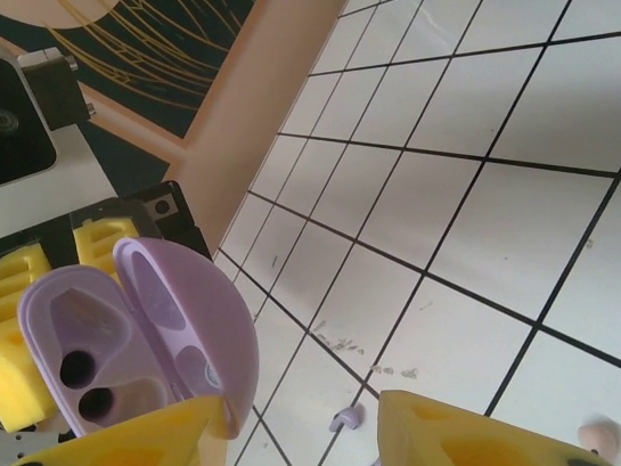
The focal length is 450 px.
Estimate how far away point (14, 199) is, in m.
0.17
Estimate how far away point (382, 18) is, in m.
0.57
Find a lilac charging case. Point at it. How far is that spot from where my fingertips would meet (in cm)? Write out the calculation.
Where the fingertips would meet: pixel (302, 415), depth ≈ 9.3 cm
Lilac charging case: pixel (119, 356), depth ≈ 10.4 cm
Forward = object depth - fingertip depth = 10.4 - 9.3 = 1.1 cm
Right of the fingertips ≈ -4.2 cm
Down from the fingertips ≈ -1.0 cm
Distance = sqrt(forward^2 + right^2 + down^2) = sqrt(1.1^2 + (-4.2)^2 + (-1.0)^2) = 4.5 cm
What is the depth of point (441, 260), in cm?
34.5
